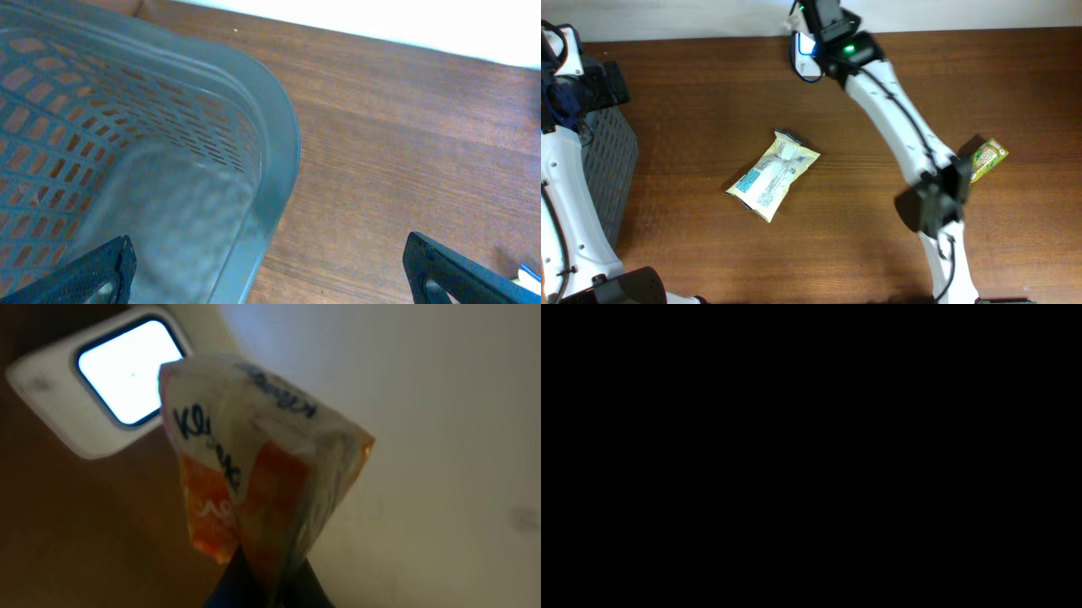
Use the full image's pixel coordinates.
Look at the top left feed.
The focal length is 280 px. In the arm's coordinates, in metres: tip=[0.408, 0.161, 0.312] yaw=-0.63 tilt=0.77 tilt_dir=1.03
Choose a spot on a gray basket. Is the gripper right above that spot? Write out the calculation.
Gray basket: at (169, 110)
Where the gripper would land: (289, 242)
Gap right in the image ≈ -0.109 m
Gap up in the image ≈ 0.121 m
Image right, in the arm's axes = (cos(yaw), sin(yaw)) = (cos(-0.63), sin(-0.63)) = (0.808, -0.589)
Image up, in the arm's axes = (-sin(yaw), cos(yaw)) = (0.589, 0.808)
Move = gap right * image right + gap up * image up = -0.109 * (0.808, -0.589) + 0.121 * (0.589, 0.808) = (-0.017, 0.162) m
Target = tip + move = (0.408, 0.161) + (-0.017, 0.162) = (0.391, 0.323) m
Length of the move = sqrt((-0.017)^2 + 0.162^2) = 0.163 m
Lined up (within 0.02 m)? 0.163 >= 0.02, so no
